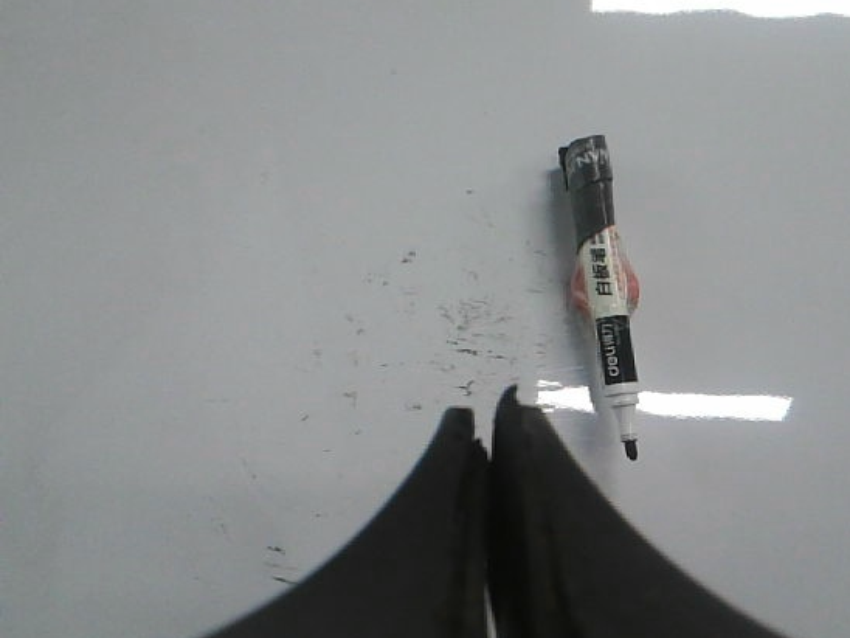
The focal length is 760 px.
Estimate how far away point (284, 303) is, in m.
0.338
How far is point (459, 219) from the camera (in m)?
0.347
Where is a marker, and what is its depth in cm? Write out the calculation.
Position in the image: (605, 287)
Edge pixels: (571, 144), (634, 416)
Size in pixels = √((634 - 571)² + (416 - 144)²) = 279 px
Actual size ≈ 11.8 cm
Distance from the camera = focal length · actual size / size in pixels = 760 · 11.8 / 279 = 32.1 cm
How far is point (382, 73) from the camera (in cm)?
35.9
